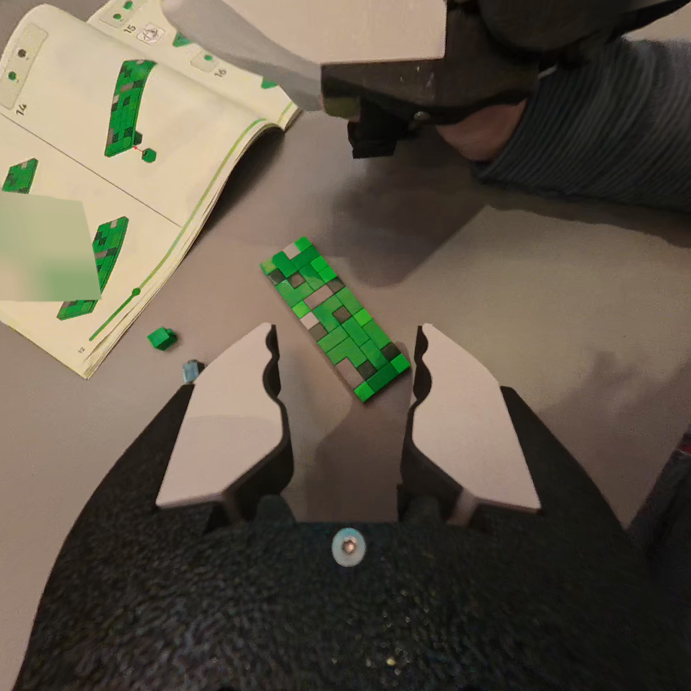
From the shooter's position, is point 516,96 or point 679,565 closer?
point 516,96

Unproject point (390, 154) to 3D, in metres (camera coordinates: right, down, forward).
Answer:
(0.023, -0.097, 0.147)

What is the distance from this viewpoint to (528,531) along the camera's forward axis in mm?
56

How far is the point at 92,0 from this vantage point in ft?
0.73

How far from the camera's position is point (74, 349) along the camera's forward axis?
160 mm

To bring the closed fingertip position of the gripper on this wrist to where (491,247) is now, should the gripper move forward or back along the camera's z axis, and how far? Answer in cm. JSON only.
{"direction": "forward", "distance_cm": 2.9}

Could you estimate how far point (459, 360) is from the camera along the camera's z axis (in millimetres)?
102

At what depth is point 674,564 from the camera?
131 mm

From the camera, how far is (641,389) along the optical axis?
0.15 meters

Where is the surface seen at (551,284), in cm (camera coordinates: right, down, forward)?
(11.9, -3.5, 16.8)

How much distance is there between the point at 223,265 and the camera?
173 mm

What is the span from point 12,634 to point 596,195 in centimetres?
37.5

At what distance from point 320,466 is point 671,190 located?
238 millimetres

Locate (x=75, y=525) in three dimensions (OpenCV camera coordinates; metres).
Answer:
(-0.052, 0.035, 0.056)

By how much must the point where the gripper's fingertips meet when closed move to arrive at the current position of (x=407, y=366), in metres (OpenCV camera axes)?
(0.032, 0.020, 0.008)

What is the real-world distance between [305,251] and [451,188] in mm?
101

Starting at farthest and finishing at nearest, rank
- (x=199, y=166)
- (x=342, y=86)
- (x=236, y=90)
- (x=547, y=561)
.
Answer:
(x=236, y=90) > (x=199, y=166) > (x=342, y=86) > (x=547, y=561)

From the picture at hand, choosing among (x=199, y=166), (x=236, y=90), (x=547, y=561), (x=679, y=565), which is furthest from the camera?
(x=236, y=90)

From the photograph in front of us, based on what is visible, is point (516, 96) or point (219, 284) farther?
point (219, 284)

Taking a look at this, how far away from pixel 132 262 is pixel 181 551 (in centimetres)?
18.0

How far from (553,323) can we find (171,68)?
28.4 cm

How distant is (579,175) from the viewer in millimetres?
159

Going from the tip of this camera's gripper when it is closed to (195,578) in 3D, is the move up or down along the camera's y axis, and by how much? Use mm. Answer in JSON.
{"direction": "down", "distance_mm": 46}

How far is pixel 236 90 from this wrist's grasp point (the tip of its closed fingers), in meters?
0.19

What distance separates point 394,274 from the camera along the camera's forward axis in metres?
0.17
